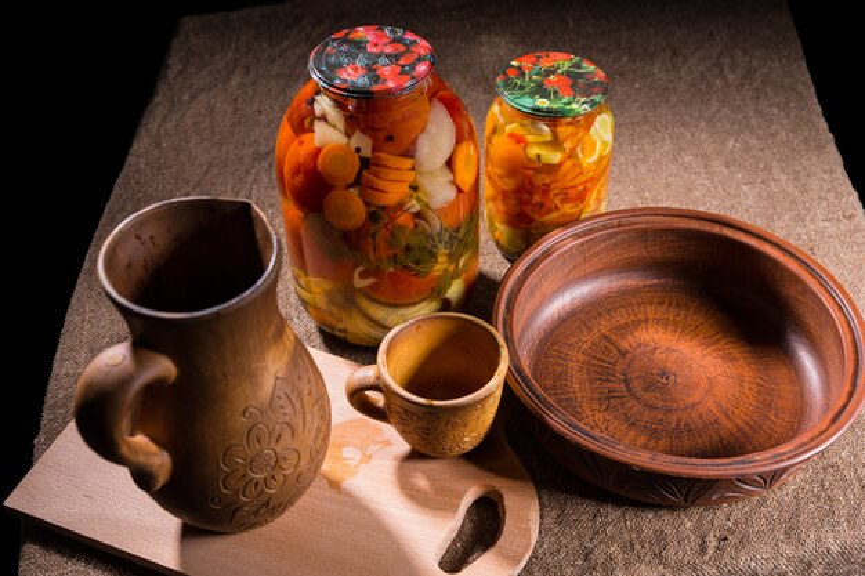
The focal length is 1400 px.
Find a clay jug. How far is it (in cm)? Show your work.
Position in the image: (205, 369)
Opposite edges: (172, 200), (235, 529)
Apparent size = sqrt((235 - 172)**2 + (529 - 200)**2) = 335 px
True size ~ 21.1 cm
Depth = focal length * true size / apparent size = 1400 * 21.1 / 335 = 88.2 cm
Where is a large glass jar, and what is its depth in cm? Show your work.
Position in the image: (377, 184)
Opposite edges: (372, 26), (383, 336)
Apparent size = sqrt((383 - 372)**2 + (336 - 26)**2) = 310 px
True size ~ 22.7 cm
Depth = focal length * true size / apparent size = 1400 * 22.7 / 310 = 102.5 cm
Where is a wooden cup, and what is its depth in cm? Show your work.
Position in the image: (434, 381)
Opposite edges: (357, 409), (507, 355)
Apparent size = sqrt((507 - 357)**2 + (409 - 355)**2) = 159 px
True size ~ 11.4 cm
Depth = focal length * true size / apparent size = 1400 * 11.4 / 159 = 100.4 cm
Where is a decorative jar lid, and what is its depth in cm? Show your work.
Position in the image: (372, 61)
Opposite edges: (310, 65), (434, 57)
Apparent size = sqrt((434 - 310)**2 + (65 - 57)**2) = 124 px
True size ~ 8.9 cm
Depth = focal length * true size / apparent size = 1400 * 8.9 / 124 = 100.5 cm
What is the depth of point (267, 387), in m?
0.883
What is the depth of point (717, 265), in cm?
113.9
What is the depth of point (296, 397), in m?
0.903
